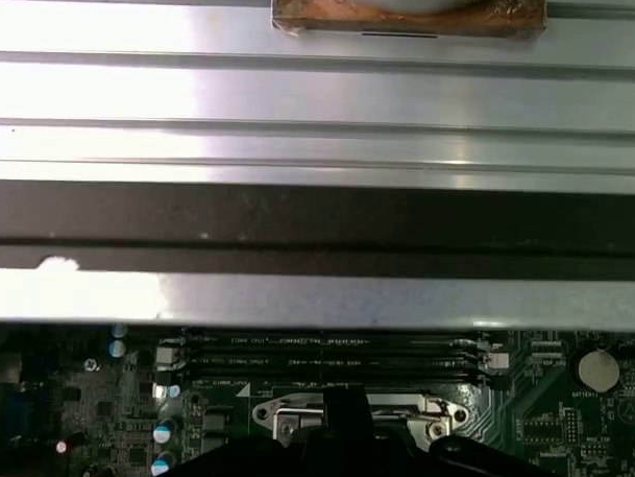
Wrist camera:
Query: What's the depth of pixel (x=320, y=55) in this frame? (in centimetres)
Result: Its depth is about 24.0 centimetres.
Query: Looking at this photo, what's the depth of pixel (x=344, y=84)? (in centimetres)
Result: It's 24.0 centimetres away.
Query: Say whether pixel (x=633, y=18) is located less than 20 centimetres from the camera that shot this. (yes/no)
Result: No.
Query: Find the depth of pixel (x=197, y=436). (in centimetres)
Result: Somewhere near 19.2 centimetres.
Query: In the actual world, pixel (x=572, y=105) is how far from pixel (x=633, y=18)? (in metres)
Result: They're about 0.066 metres apart.
